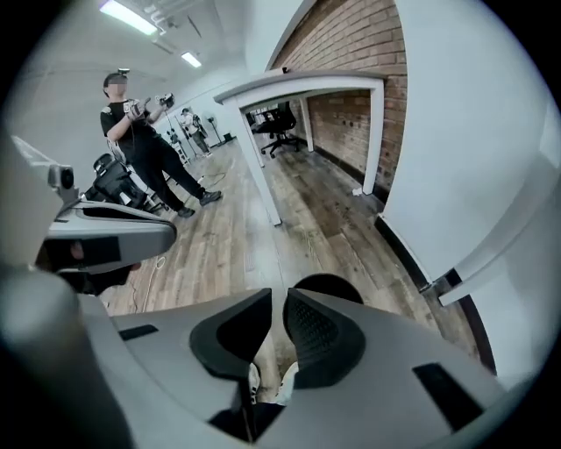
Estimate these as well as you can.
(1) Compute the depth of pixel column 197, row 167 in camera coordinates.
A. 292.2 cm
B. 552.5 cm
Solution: A
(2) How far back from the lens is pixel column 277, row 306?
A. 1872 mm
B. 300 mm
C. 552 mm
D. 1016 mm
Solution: C
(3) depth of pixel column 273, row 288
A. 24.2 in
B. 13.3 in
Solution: A
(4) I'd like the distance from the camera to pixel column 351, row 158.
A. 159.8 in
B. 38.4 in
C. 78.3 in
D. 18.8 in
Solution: B
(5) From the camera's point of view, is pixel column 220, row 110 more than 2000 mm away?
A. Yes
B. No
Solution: A
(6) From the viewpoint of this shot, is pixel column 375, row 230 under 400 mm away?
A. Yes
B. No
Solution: B
